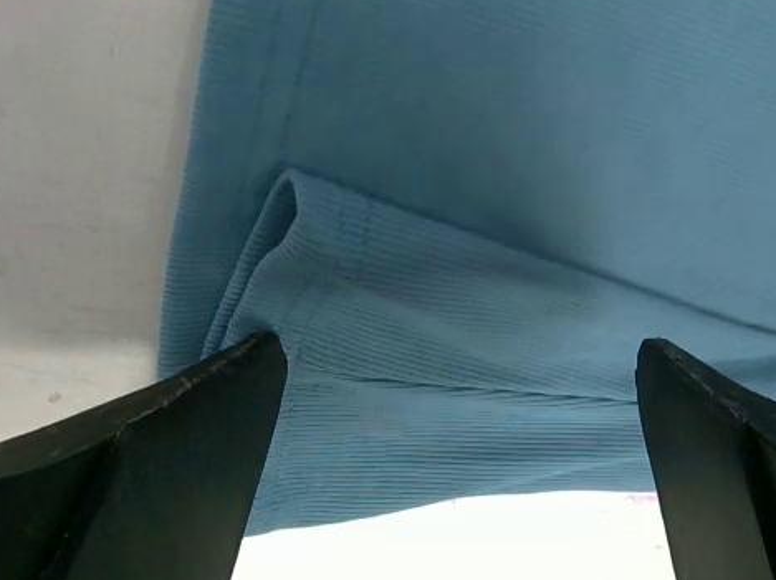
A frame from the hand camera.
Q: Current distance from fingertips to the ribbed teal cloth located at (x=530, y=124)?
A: Approximately 5.4 cm.
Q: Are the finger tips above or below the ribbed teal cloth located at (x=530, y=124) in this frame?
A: Below.
